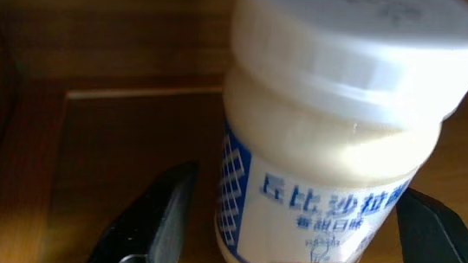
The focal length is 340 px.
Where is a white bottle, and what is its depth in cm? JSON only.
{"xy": [307, 157], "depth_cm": 7.4}
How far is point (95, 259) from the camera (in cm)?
6.6
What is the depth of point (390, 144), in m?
0.073
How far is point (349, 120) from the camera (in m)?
0.067
